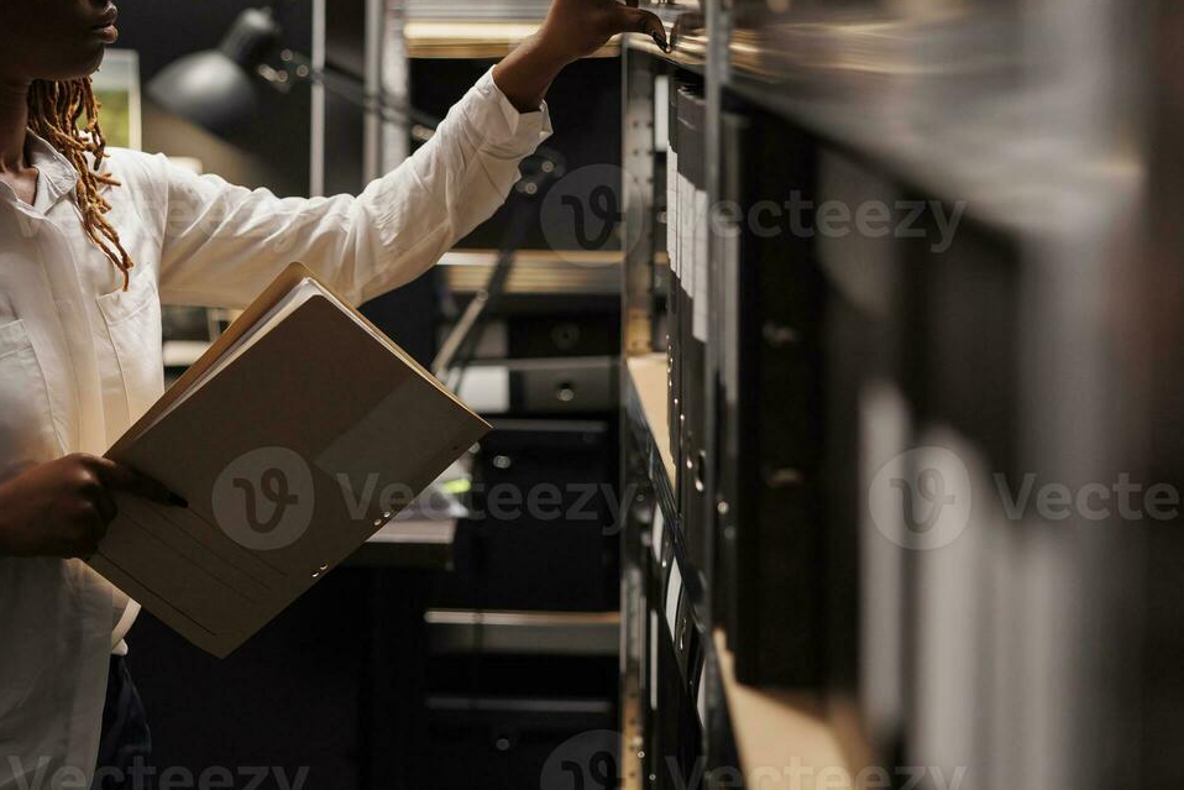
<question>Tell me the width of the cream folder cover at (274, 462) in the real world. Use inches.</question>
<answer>7 in.</answer>
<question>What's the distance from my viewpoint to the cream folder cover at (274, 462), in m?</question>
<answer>2.06 m.</answer>
